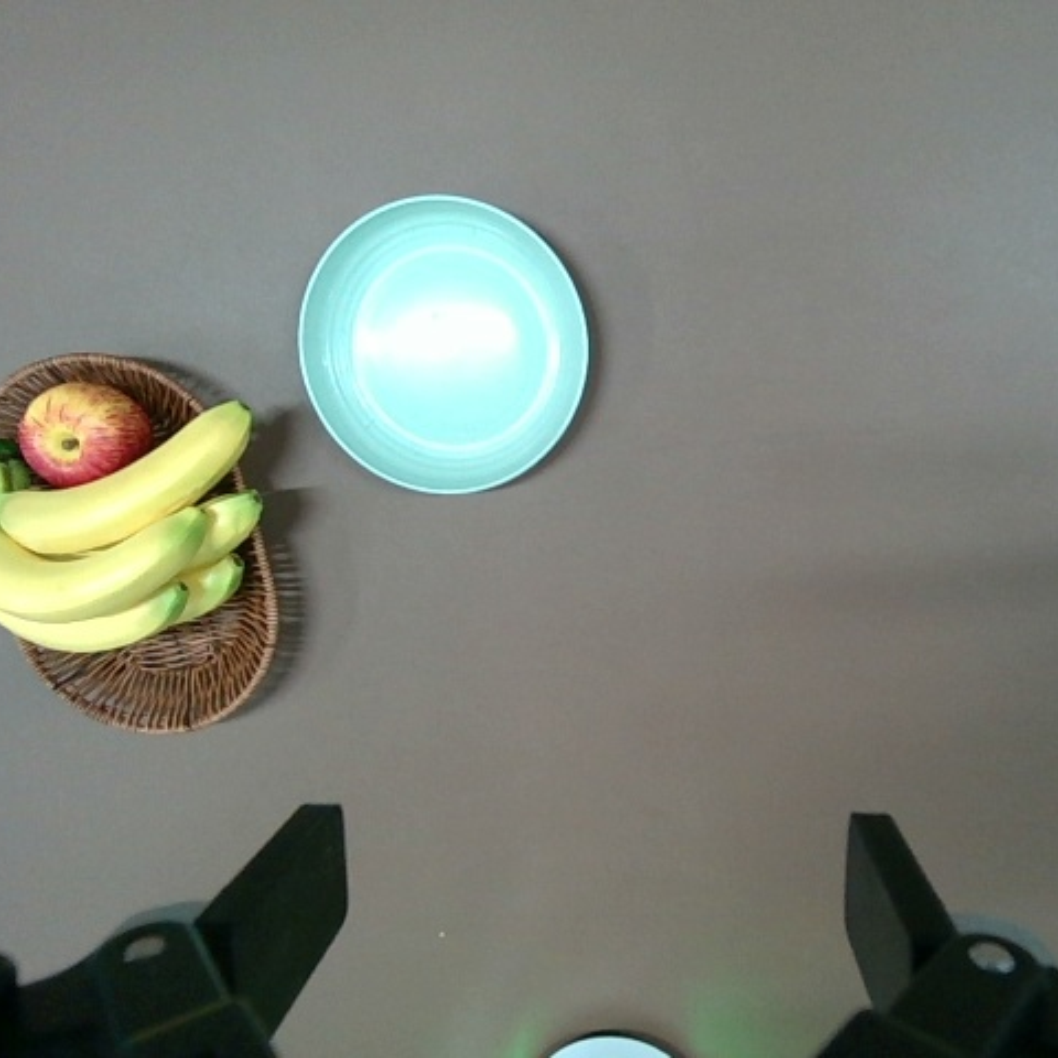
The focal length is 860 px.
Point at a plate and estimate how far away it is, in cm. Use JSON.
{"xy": [446, 340], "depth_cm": 59.2}
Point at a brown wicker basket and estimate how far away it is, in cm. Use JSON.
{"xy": [199, 671], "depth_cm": 64.7}
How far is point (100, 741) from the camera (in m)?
0.673
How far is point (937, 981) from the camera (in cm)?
10.0
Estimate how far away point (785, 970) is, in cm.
68.8
